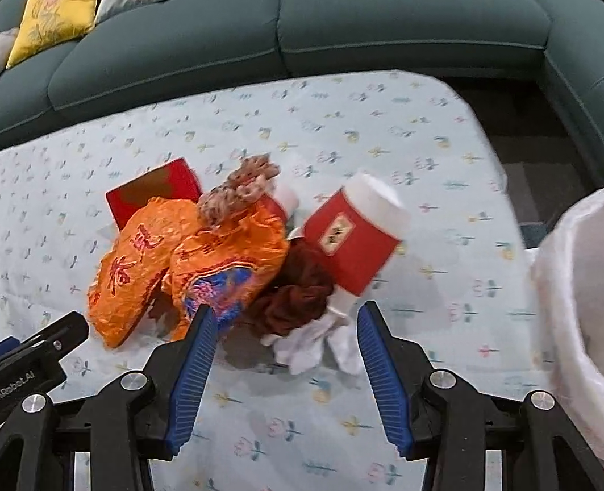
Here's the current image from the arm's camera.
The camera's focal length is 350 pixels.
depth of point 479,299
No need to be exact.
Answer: It's about 10 inches away.
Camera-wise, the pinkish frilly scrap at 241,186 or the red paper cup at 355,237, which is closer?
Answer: the red paper cup
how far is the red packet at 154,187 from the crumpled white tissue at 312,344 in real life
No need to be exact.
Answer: Around 8 inches, point to point.
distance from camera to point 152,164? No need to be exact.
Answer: The depth is 15 inches.
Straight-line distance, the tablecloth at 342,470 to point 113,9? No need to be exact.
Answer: I get 50 inches.
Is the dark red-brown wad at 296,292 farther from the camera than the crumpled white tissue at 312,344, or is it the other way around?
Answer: The crumpled white tissue sits farther back.
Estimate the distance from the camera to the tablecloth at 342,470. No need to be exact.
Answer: About 8 inches from the camera.
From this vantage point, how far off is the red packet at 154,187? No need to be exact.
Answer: Estimated at 13 inches.
